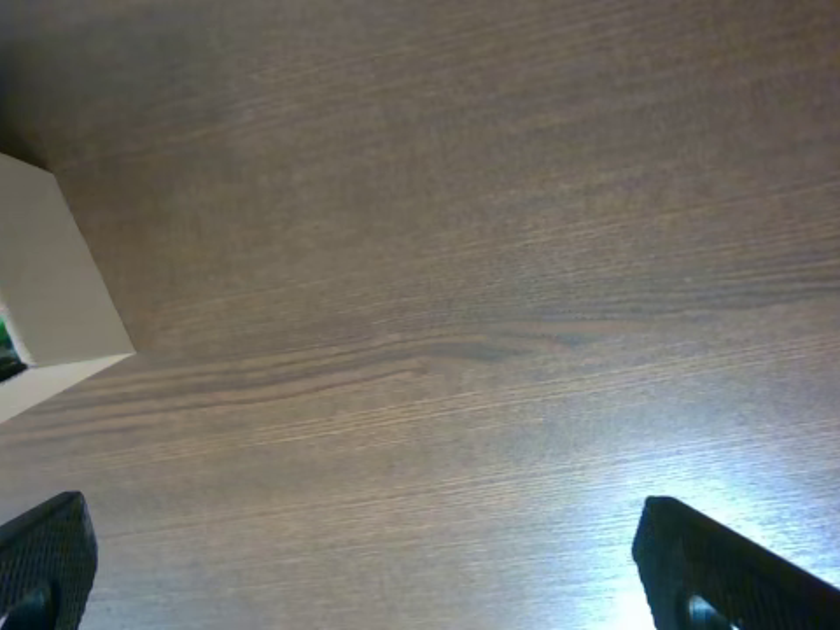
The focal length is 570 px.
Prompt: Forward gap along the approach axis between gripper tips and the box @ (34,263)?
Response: 0.226 metres

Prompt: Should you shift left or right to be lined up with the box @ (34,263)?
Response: left

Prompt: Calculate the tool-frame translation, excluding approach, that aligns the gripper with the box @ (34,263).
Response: left: 0.190 metres; down: 0.035 metres

